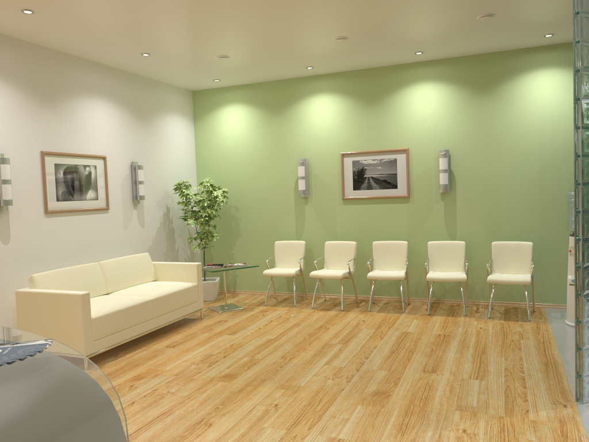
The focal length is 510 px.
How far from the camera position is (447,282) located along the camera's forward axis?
23.3ft

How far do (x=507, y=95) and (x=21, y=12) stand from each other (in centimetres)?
564

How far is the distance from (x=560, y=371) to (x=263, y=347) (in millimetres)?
2799

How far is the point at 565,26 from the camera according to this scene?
18.6 feet

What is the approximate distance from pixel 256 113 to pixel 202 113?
99 centimetres

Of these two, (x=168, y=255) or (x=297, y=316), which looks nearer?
(x=297, y=316)

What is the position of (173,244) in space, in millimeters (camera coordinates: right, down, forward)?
(-1875, 361, 7898)

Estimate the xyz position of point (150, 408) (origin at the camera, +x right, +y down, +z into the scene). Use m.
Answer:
(-1.10, 1.44, 3.92)

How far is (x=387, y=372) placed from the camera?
4.52m

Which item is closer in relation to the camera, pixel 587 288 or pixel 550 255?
pixel 587 288

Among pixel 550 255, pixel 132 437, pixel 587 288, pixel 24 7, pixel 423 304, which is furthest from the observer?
pixel 423 304

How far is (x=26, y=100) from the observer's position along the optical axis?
5.49m

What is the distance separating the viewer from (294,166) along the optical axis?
25.7 ft

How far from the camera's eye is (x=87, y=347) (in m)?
4.85

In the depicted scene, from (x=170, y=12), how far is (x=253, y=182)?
3625 millimetres

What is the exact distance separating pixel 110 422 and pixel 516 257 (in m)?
6.29

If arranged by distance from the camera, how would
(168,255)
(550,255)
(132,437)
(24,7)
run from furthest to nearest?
(168,255)
(550,255)
(24,7)
(132,437)

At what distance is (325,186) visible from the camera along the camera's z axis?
7.68 meters

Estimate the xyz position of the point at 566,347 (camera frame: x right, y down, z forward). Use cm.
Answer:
(267, 124, 499)

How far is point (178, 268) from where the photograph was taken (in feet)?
22.0

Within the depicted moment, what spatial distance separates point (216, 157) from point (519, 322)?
16.7 ft

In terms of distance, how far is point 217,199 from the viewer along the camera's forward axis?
7.83 metres

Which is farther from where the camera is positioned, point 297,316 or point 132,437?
point 297,316
